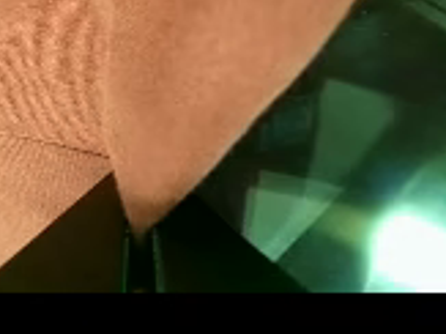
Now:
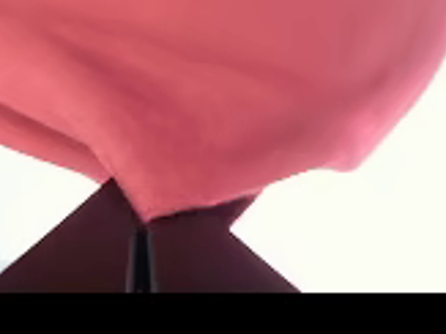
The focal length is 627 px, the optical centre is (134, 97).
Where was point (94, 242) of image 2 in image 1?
on the gripper
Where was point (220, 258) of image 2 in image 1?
on the gripper
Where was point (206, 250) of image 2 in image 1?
on the gripper
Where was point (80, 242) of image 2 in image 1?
on the gripper
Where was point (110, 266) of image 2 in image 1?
on the gripper
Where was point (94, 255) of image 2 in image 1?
on the gripper
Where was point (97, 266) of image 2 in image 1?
on the gripper
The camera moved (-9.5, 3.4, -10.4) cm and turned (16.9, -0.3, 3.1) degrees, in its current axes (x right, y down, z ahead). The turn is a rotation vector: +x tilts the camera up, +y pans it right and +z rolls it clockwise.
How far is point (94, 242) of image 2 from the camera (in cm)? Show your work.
Match in image 1: it moves with the camera, so can't triangulate
Depth by eye ≈ 13.9 cm
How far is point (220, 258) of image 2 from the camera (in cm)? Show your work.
Match in image 1: it moves with the camera, so can't triangulate
Depth by eye ≈ 13.3 cm
